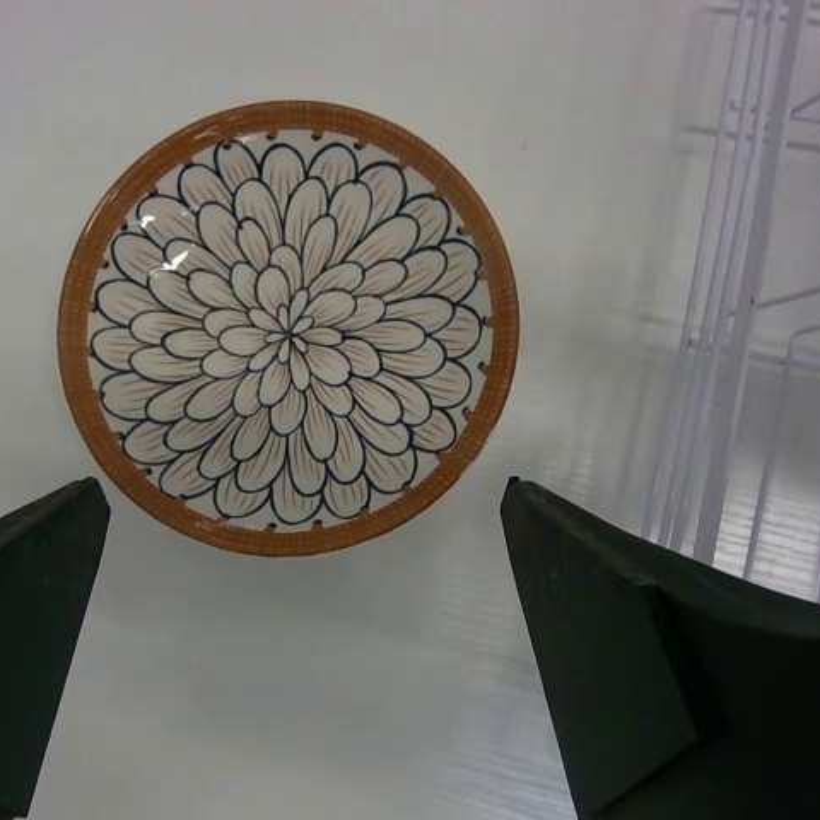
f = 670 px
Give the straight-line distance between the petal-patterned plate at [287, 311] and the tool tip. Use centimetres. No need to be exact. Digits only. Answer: 18
